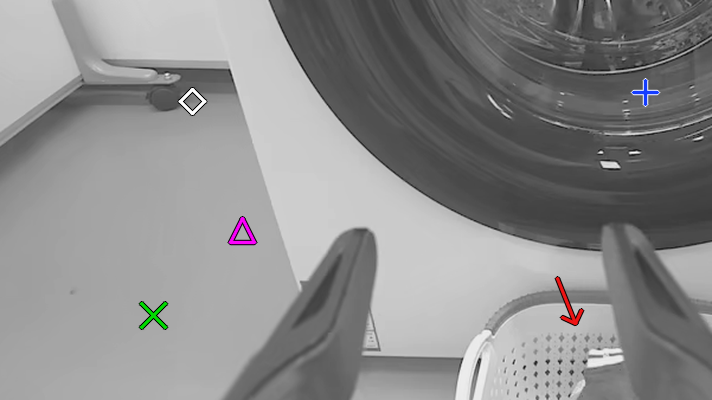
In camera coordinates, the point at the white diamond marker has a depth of 118.5 centimetres.
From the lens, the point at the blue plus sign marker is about 40.1 centimetres away.
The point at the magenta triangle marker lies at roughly 86.0 centimetres from the camera.
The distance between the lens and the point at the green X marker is 75.6 centimetres.
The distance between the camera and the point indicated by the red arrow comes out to 50.4 centimetres.
